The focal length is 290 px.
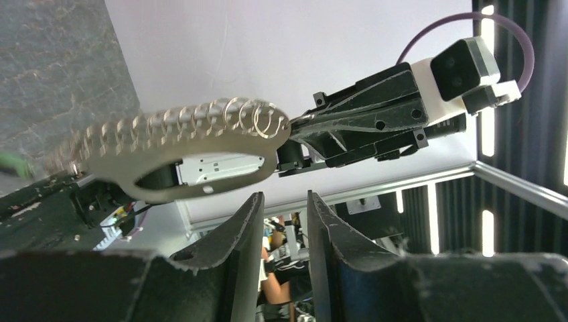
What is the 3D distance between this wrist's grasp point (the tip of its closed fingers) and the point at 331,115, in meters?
0.103

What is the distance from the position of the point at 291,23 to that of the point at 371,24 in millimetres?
216

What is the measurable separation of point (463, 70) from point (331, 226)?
211 mm

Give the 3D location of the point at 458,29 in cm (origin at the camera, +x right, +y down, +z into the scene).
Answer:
(47.3, -36.9, 79.8)

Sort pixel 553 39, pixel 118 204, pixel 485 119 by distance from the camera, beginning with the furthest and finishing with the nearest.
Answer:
pixel 485 119 → pixel 553 39 → pixel 118 204

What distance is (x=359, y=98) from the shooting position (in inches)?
9.62

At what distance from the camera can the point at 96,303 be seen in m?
0.030

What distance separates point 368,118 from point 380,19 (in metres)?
0.666

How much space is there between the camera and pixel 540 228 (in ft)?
7.369

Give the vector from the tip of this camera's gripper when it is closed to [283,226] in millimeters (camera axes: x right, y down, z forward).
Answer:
(-16, 213, 889)

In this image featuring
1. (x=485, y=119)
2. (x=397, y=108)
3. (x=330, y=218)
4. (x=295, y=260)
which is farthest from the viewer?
(x=485, y=119)

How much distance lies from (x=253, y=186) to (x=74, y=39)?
1.800ft

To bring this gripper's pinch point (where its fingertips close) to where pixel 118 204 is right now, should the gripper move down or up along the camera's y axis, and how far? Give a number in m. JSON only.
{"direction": "down", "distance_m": 0.064}

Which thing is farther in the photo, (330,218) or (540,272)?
(330,218)

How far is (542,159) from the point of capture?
2035mm

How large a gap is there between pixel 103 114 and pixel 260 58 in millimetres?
406

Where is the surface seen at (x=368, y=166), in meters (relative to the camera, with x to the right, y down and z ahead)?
(0.247, 0.016, 0.892)

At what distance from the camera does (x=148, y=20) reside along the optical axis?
0.744 meters

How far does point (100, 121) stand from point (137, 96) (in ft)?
0.741

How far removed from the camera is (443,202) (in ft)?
11.592

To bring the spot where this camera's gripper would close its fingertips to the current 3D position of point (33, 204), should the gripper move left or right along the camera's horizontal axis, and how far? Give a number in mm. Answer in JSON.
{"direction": "left", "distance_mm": 352}

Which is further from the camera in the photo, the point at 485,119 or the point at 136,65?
the point at 485,119

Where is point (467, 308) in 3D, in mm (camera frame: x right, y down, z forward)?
(19, 15, 30)

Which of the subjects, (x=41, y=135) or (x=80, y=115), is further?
(x=80, y=115)

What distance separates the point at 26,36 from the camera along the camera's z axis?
445mm

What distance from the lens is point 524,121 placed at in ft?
6.922

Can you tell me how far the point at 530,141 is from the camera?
2098mm
